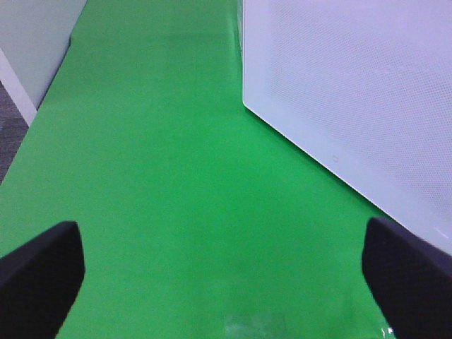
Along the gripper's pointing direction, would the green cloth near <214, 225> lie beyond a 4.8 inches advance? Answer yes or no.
yes
